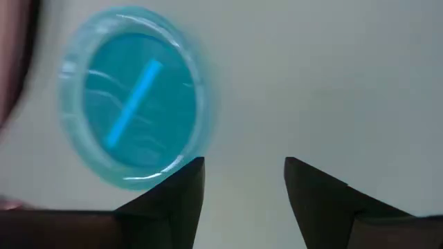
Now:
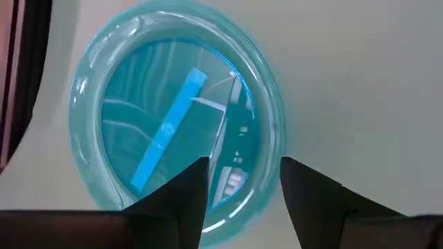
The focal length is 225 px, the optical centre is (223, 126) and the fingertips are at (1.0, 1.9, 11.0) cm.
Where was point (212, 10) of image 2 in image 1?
[161, 18]
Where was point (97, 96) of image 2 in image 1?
[83, 69]
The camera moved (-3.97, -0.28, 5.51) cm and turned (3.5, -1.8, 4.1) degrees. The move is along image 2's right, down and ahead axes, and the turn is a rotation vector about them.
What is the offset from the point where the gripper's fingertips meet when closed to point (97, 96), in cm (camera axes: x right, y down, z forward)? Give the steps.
Same point in image 1: (83, 69)
Lens distortion: small
Corrected for the turn = (83, 69) rotated by (-3.5, 1.8, -4.1) degrees = (91, 94)
Disparity in x = 91 - 97 = -6 px, too small to triangulate
Depth by eye: about 17.8 cm
Right of the camera = (x - centre x) * depth / focal length = (97 - 223) * 17.8 / 225 = -10.0 cm
Down from the camera = (y - centre y) * depth / focal length = (96 - 126) * 17.8 / 225 = -2.4 cm
From the fingertips = (right, down, depth) - fingertips = (-10.0, -2.4, 17.8) - (1.0, 1.9, 11.0) = (-11.0, -4.3, 6.8) cm
If I closed now, would that point be between the fingertips? no
